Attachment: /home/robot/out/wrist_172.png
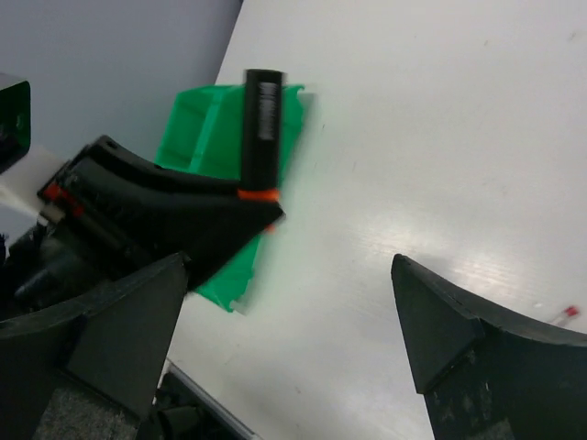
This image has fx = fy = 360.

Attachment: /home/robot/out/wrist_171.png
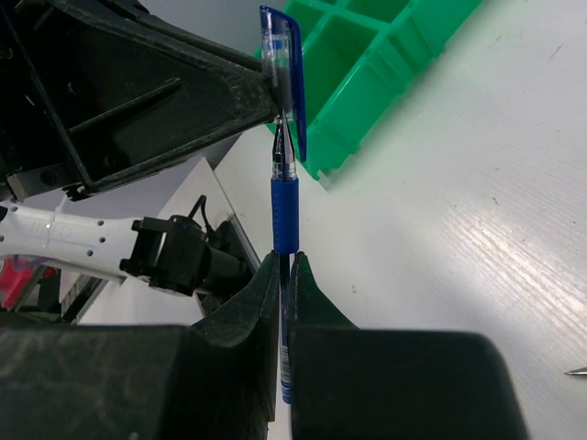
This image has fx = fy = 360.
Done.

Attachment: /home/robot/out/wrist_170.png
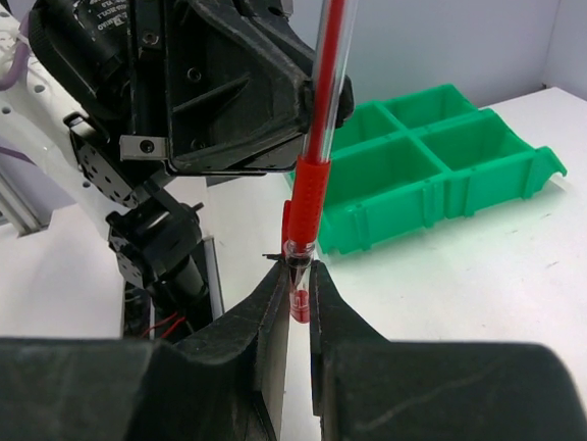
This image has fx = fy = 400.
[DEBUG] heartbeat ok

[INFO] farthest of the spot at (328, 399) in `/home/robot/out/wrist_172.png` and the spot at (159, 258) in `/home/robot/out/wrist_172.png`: The spot at (328, 399) in `/home/robot/out/wrist_172.png`.
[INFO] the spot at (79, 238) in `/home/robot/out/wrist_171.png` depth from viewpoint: 394 millimetres.
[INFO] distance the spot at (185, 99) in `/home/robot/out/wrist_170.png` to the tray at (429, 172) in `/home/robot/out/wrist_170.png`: 408 millimetres.
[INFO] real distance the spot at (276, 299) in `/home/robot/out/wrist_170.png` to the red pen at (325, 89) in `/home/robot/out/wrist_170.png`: 58 millimetres.
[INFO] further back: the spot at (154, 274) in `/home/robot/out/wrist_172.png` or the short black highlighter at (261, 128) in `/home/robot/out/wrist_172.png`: The short black highlighter at (261, 128) in `/home/robot/out/wrist_172.png`.
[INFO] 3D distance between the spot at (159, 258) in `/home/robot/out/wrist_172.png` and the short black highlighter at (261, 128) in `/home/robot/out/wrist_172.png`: 98 millimetres.
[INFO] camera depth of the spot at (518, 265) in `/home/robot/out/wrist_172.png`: 344 millimetres.
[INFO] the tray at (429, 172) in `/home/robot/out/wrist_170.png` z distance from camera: 511 millimetres.
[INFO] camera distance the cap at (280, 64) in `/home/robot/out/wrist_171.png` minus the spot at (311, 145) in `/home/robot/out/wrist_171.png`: -296 millimetres.
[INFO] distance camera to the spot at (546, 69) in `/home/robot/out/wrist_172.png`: 369 millimetres.
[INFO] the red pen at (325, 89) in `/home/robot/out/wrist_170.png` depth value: 110 millimetres.
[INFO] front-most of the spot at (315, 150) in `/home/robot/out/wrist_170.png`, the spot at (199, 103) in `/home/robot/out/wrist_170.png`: The spot at (315, 150) in `/home/robot/out/wrist_170.png`.
